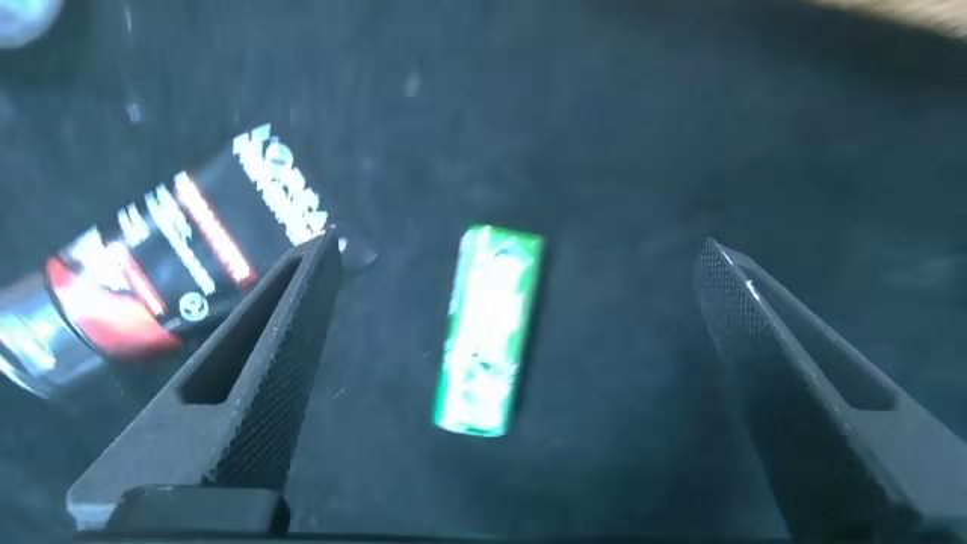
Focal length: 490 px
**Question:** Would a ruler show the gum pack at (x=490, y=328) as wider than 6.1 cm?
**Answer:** No.

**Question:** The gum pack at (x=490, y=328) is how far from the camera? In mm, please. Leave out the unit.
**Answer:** 195

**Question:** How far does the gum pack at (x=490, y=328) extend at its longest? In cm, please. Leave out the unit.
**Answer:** 8.5

